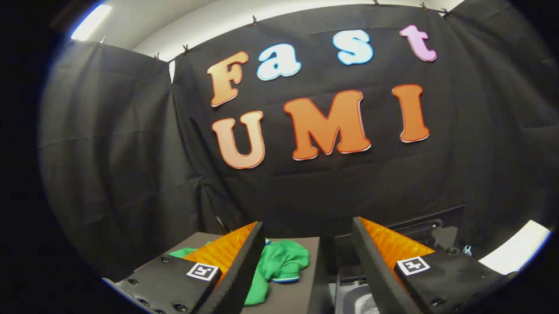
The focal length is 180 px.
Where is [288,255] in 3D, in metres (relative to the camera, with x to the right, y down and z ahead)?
(0.011, 0.271, 0.378)

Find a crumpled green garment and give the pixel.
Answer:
[278, 266]

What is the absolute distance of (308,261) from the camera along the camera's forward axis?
356 mm

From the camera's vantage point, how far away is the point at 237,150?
3.093 ft

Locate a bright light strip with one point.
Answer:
(90,22)

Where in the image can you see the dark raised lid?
[426, 226]

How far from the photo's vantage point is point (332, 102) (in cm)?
80.0

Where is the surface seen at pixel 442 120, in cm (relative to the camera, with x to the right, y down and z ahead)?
(83.1, -20.3, 64.3)

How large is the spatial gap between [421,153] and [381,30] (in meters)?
0.821

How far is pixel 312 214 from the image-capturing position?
2.955 ft

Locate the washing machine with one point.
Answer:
[361, 309]

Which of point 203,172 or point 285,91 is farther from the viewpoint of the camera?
point 203,172

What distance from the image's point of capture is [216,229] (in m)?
0.986

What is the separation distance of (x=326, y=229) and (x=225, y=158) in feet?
2.280

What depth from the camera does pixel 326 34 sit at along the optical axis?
74.4 centimetres

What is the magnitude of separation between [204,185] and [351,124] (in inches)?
34.61

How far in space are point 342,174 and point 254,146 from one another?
0.458m

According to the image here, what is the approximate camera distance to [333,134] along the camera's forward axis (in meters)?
0.819

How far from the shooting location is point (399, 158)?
749mm
